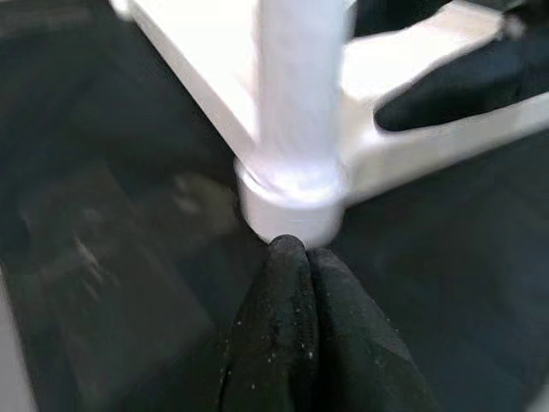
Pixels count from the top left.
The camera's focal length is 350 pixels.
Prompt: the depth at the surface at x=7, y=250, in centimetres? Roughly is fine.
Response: Approximately 19 centimetres

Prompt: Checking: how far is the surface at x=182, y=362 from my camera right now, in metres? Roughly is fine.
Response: Approximately 0.15 metres

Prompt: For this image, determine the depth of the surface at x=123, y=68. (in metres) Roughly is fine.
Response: Approximately 0.33 metres

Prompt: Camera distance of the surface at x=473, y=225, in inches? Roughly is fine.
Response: Approximately 8 inches

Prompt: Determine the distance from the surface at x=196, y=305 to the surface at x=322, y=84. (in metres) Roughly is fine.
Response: Approximately 0.12 metres

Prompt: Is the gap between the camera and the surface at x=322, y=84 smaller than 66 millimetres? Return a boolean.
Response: False

